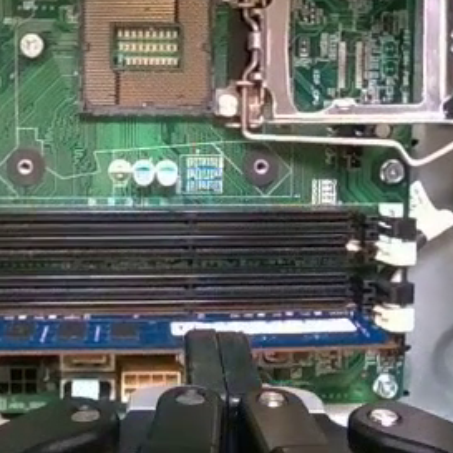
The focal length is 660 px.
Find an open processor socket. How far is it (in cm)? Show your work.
Pixel: (138, 45)
Endpoints: (83, 48), (209, 48)
Span in pixels = 209 − 83 = 126 px
True span ≈ 3.9 cm
Distance from the camera = focal length × true span / span in pixels = 660 × 3.9 / 126 = 20.4 cm
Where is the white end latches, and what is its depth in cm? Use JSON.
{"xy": [397, 317], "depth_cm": 19.9}
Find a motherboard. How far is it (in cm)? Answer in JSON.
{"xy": [55, 125], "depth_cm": 20.7}
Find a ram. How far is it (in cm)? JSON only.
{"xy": [138, 331], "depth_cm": 19.0}
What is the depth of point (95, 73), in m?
0.205
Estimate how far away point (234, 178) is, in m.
0.212
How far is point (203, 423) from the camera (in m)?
0.105
